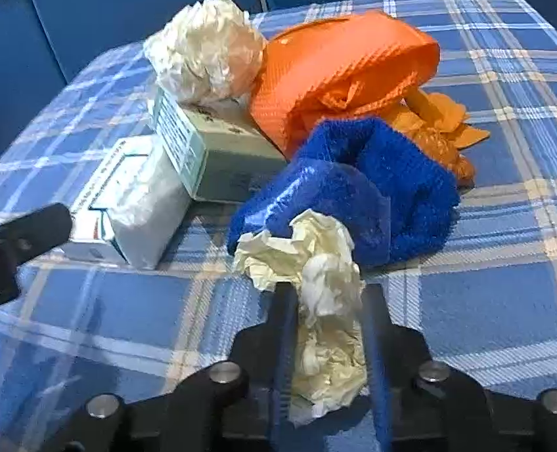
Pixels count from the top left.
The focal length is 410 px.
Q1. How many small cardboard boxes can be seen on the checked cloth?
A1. Two

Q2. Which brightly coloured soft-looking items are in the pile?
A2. A blue cloth and crumpled orange items

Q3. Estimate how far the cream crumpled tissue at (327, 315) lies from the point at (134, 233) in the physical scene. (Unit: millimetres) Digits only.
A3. 105

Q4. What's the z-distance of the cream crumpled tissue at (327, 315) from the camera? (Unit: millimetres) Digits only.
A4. 111

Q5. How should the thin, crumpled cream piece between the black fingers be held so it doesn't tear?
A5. Gently, with a light grip

